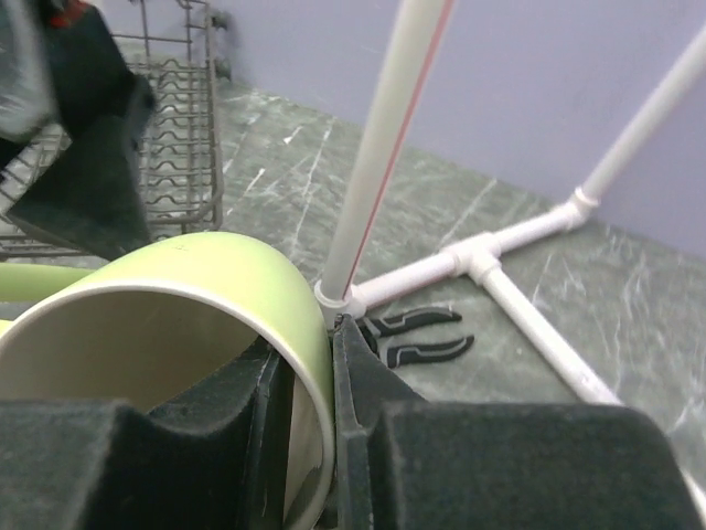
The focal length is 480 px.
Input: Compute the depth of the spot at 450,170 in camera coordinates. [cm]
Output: roughly 65.8 centimetres
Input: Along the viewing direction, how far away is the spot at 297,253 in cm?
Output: roughly 50.0 centimetres
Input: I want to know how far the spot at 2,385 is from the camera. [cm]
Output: roughly 10.6 centimetres
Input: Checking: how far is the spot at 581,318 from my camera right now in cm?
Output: roughly 53.1 centimetres
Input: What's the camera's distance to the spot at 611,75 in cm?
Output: roughly 54.2 centimetres
